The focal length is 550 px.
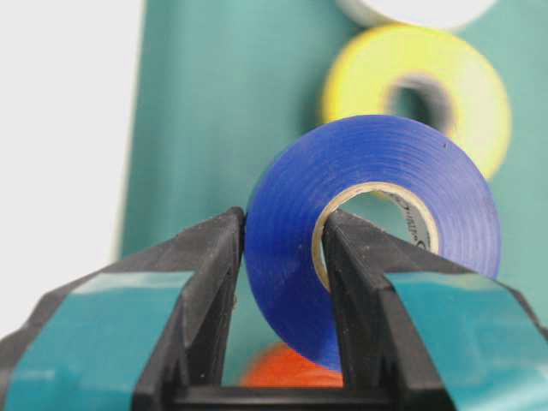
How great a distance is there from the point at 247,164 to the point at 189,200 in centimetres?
2.9

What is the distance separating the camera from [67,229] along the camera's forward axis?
226mm

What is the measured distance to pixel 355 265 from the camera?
9.7 cm

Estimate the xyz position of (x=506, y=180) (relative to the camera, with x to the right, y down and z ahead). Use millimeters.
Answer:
(112, -9, 252)

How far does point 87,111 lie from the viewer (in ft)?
0.758

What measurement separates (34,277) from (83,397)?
0.175m

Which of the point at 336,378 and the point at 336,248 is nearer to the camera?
the point at 336,248

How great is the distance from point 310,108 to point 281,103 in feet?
0.044

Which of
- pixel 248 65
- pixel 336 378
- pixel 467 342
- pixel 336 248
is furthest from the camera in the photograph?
pixel 248 65

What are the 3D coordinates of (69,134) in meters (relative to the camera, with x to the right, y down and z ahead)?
(-0.083, -0.028, 0.230)

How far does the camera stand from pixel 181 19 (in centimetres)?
24.0

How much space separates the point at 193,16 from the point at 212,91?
34 mm

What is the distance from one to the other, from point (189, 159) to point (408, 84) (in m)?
0.101

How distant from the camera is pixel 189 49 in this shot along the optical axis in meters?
0.239

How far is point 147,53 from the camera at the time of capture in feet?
0.776

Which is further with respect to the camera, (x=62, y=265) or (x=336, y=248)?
(x=62, y=265)

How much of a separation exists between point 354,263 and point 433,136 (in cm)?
5.4

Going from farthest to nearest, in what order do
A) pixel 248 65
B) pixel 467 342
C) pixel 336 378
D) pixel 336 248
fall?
pixel 248 65 > pixel 336 378 > pixel 336 248 > pixel 467 342

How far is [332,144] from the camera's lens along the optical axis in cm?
13.7

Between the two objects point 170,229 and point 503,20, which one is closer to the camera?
point 170,229

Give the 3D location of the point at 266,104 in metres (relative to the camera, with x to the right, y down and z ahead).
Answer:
(0.001, -0.042, 0.241)

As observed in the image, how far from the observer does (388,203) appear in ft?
0.801

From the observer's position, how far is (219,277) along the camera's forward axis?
11.5 centimetres
